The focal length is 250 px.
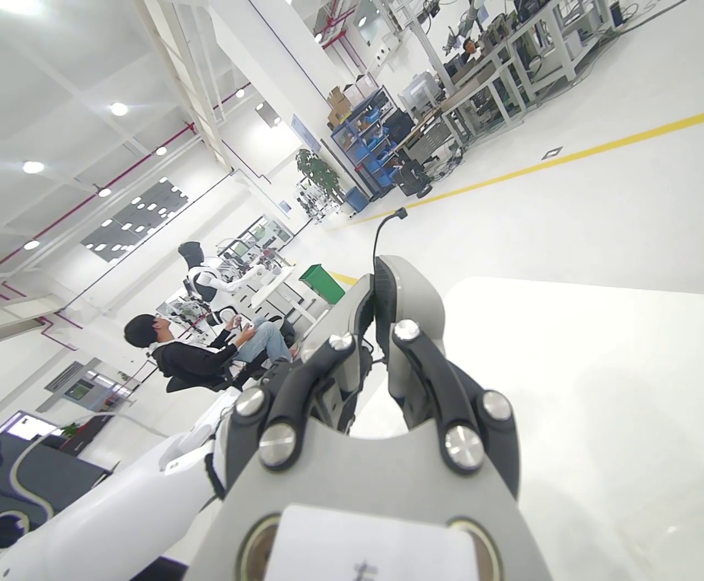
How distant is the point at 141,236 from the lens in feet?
17.237

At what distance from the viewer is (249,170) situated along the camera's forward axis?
607.9cm

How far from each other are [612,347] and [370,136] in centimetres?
500.5

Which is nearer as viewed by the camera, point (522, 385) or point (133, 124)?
point (522, 385)

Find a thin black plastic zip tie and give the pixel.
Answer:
[377, 239]

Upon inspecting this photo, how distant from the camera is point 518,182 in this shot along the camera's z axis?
6.604ft

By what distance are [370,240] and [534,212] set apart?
2226 mm

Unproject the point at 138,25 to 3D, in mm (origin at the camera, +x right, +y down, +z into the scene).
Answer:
(-3465, -3644, 3591)

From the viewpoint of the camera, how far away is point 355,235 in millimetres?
4315

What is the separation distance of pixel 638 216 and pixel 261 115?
7226 millimetres

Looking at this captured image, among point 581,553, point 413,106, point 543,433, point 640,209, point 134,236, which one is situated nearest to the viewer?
point 581,553

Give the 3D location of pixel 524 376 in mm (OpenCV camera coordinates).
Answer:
(198, 136, 319)

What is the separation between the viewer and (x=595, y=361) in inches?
11.12

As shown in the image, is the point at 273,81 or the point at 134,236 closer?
the point at 273,81

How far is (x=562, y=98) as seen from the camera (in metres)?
2.590

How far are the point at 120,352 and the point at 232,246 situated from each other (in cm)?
289.8

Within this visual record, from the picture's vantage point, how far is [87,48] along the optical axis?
3232 mm

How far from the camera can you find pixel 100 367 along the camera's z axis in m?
4.692
